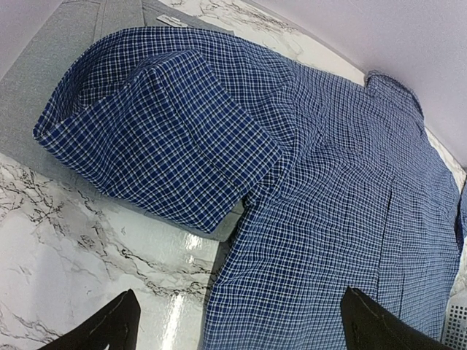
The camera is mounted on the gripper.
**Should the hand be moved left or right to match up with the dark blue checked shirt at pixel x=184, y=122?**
Pretty sure it's left.

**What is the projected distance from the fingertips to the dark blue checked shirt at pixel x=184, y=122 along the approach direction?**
Estimated 107 mm.

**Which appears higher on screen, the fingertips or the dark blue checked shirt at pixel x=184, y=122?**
The dark blue checked shirt at pixel x=184, y=122 is higher in the 2D image.

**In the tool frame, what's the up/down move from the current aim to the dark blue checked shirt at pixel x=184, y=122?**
Estimate: 54 mm up.

